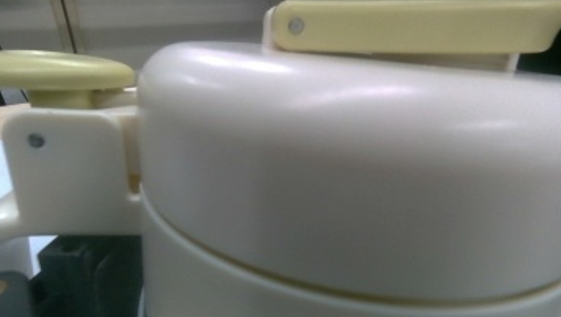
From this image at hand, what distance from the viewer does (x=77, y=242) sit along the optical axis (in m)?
0.066

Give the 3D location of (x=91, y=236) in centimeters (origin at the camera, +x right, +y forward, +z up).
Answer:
(-3.8, 6.8, -1.6)

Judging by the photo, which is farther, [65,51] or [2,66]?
[65,51]

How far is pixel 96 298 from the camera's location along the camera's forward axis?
0.064 m

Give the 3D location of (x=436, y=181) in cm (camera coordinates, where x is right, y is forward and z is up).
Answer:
(1.9, 4.1, -0.3)

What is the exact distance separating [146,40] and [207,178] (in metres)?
1.487

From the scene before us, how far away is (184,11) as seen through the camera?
1390mm

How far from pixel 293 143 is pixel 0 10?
4.589 feet

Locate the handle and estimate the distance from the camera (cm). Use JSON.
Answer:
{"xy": [5, 220], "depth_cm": 6.8}

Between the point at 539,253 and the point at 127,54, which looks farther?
the point at 127,54

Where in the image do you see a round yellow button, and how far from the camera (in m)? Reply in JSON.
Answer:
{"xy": [52, 71], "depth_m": 0.061}

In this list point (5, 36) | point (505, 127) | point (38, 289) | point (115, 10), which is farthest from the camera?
point (115, 10)

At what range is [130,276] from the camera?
0.239ft

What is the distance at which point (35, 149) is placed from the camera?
2.49 inches

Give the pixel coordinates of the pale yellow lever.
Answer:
(428, 24)

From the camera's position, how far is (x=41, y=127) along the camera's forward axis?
6.2cm

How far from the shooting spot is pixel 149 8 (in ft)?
4.334

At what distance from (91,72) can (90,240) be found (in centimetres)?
3.2

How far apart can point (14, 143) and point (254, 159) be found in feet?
0.159

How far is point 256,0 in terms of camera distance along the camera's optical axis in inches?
58.98
